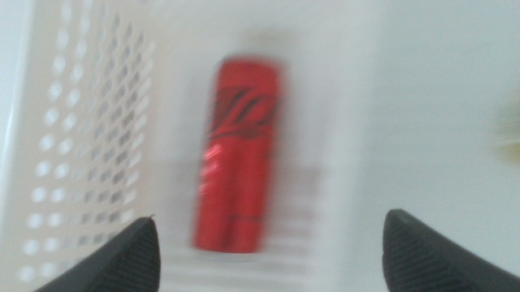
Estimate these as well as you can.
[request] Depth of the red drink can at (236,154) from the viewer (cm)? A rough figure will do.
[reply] 25 cm
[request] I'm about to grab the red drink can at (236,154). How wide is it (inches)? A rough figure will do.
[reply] 2 in
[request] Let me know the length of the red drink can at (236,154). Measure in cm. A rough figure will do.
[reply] 13 cm
